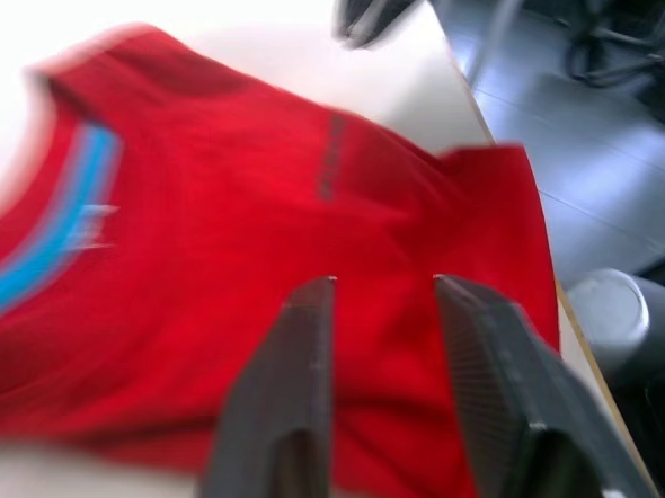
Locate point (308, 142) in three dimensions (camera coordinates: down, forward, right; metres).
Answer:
(-0.053, 0.220, -0.012)

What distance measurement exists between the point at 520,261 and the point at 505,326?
123 mm

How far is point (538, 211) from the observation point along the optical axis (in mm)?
195

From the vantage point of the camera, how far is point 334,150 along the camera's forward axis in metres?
0.217

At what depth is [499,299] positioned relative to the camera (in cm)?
7.7

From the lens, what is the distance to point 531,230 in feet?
0.623

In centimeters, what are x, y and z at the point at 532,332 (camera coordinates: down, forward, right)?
(1.3, 6.9, 3.2)

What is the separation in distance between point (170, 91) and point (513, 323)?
21.6cm

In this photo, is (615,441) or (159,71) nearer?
(615,441)

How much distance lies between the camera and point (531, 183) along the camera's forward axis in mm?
201

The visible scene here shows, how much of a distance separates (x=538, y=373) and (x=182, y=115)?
0.207m

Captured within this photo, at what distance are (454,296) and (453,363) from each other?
0.012 metres

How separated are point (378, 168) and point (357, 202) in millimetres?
26

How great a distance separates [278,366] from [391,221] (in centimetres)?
12.7

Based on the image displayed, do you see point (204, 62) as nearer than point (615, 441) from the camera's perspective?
No

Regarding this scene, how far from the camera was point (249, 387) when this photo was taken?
0.204 ft

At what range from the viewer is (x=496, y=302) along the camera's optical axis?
7.5 cm

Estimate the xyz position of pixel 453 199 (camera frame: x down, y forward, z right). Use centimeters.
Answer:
(-2.2, 19.9, 5.4)

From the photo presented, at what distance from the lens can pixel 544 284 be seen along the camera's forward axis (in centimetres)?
18.0

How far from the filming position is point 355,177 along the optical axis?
0.676 feet
